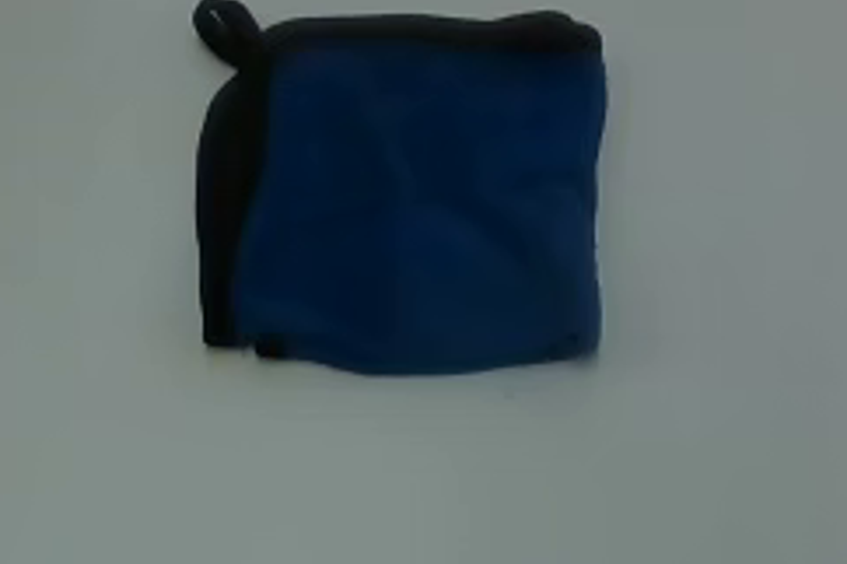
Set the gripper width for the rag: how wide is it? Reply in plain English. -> To fit around the rag, the fingers should spread 11.0 centimetres.
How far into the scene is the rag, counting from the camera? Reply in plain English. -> From the lens, the rag is about 57.7 centimetres away.
